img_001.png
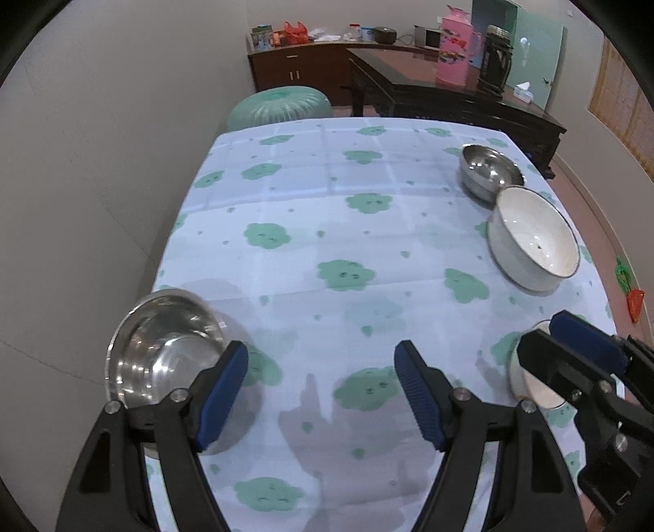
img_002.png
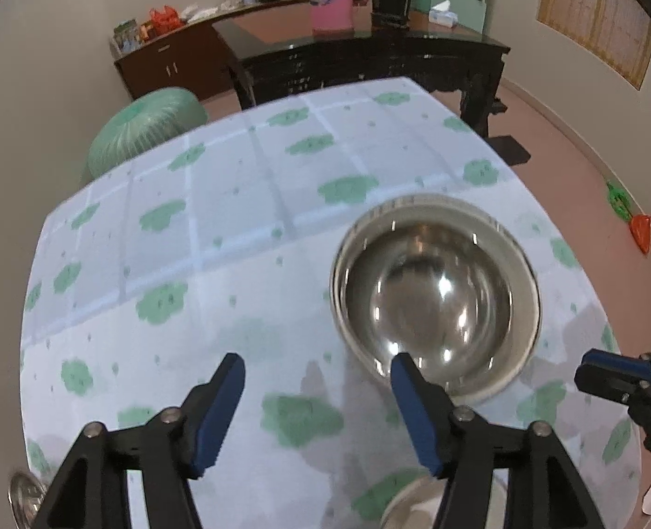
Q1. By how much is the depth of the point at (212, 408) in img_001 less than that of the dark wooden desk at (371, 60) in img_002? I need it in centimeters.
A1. 56.9 cm

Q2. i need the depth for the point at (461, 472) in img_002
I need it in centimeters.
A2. 4.9 cm

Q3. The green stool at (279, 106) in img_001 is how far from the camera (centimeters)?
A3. 92.3 cm

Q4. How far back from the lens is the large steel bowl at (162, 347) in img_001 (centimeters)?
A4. 25.2 cm

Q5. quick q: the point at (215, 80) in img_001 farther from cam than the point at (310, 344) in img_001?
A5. Yes

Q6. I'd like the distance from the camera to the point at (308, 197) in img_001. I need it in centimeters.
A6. 36.4 cm

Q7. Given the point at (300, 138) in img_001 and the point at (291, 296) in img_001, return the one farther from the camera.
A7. The point at (300, 138) in img_001

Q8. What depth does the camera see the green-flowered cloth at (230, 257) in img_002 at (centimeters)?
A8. 27.7 cm

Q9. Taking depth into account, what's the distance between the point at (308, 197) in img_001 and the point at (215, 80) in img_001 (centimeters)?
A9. 131.0 cm

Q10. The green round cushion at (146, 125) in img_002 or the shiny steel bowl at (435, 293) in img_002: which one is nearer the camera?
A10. The shiny steel bowl

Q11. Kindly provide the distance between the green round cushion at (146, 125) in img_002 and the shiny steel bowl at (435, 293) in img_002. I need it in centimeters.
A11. 106.4 cm

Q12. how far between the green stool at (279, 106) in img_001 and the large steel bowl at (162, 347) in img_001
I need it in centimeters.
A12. 109.0 cm

